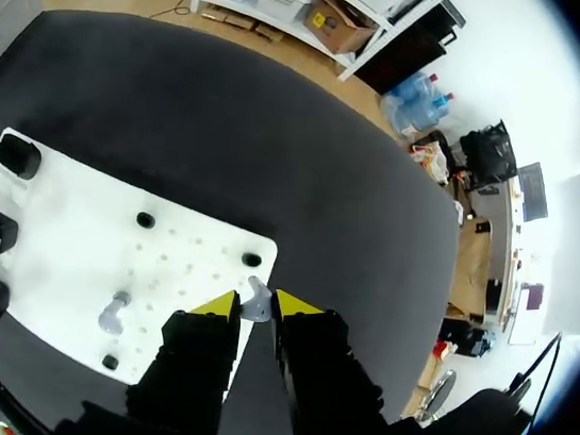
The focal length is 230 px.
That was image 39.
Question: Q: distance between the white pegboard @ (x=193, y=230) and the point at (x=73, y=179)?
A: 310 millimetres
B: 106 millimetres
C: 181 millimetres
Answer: B

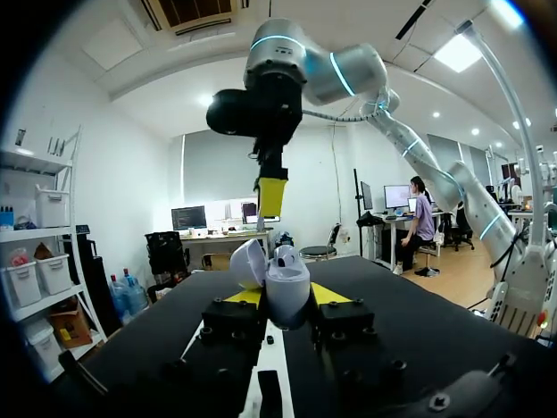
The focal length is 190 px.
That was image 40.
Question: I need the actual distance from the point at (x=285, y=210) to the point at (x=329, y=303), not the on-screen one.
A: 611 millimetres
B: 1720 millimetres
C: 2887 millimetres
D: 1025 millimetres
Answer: C

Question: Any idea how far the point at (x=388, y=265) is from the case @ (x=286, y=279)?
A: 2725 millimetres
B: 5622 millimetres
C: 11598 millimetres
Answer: A

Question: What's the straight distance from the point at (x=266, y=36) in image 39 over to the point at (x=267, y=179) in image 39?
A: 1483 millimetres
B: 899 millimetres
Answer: A

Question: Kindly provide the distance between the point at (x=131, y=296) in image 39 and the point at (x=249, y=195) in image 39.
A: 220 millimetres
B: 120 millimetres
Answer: B

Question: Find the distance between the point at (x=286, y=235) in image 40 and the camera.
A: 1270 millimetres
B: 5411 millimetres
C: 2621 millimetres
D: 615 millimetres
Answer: C

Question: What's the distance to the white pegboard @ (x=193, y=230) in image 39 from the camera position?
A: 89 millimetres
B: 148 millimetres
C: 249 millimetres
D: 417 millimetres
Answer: B

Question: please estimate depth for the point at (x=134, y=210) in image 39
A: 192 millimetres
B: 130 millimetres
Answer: B

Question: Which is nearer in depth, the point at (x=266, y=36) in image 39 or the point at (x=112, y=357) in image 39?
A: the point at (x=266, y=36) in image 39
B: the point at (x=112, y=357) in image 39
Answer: B

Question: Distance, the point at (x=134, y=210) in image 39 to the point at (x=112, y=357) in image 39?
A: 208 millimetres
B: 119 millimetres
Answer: B

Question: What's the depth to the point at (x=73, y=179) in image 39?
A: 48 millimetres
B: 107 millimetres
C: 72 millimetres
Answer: B

